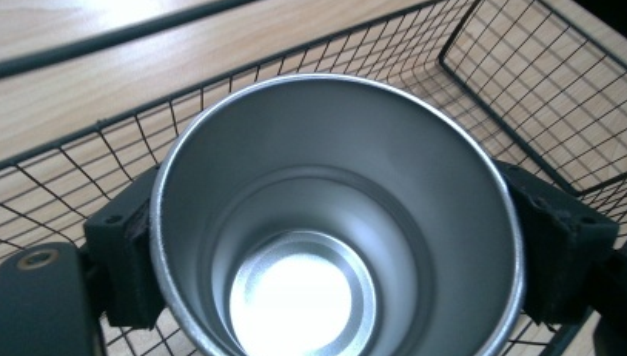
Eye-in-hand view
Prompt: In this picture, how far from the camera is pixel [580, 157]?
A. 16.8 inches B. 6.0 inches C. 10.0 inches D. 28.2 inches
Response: C

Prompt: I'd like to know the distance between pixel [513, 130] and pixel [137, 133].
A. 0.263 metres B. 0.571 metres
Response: A

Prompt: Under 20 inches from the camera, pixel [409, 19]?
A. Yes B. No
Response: A

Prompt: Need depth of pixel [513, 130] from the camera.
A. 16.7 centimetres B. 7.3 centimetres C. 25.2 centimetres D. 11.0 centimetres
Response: C

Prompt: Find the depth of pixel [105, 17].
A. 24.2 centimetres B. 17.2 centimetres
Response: A

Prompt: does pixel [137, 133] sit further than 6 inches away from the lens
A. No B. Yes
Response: B

